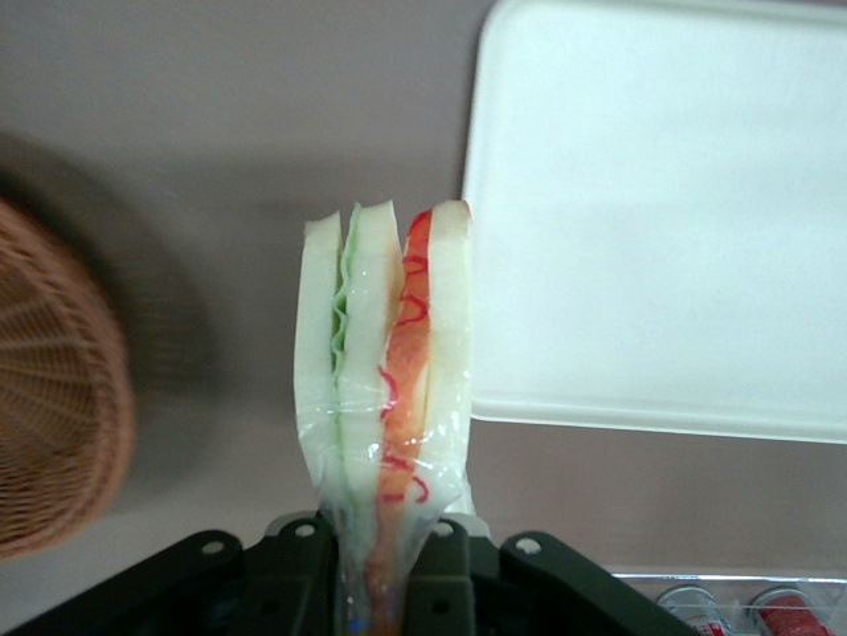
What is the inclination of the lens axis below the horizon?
68°
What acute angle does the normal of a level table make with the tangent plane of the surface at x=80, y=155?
90°
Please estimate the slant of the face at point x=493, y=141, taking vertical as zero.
90°
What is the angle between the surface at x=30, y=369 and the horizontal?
4°
